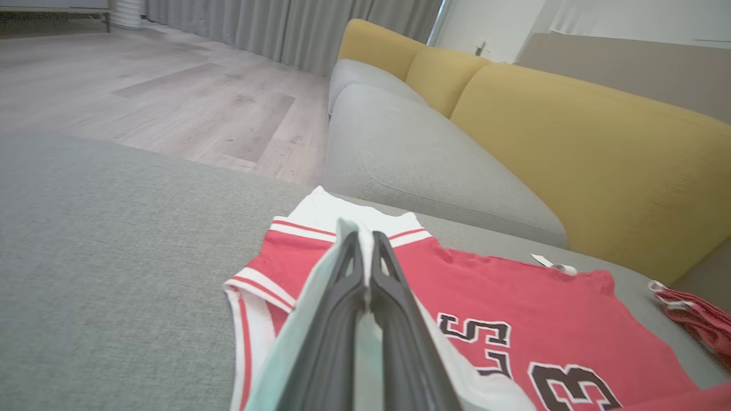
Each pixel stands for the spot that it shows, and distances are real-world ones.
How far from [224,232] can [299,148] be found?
1.213 metres

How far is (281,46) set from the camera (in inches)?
123.45

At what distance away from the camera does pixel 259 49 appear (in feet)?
10.268

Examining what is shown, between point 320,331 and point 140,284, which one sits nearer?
point 320,331

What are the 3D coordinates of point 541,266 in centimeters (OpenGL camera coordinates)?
(21.2, -5.8, -33.4)

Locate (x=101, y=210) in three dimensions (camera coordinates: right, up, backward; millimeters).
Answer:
(-204, 6, -206)

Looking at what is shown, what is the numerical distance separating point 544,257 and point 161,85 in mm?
1911

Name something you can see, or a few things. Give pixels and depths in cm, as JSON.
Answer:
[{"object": "yellow backrest", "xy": [571, 142], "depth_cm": 77.0}]

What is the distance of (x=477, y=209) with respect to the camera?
57.4cm

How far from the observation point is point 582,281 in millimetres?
347

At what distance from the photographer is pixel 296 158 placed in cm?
127.4

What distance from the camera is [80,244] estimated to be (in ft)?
0.581

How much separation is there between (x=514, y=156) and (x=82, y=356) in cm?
110.7

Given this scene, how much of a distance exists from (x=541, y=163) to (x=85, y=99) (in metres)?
1.748

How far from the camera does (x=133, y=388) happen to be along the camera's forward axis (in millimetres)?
125

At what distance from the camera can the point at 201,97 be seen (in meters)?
1.513

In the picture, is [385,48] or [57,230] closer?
[57,230]
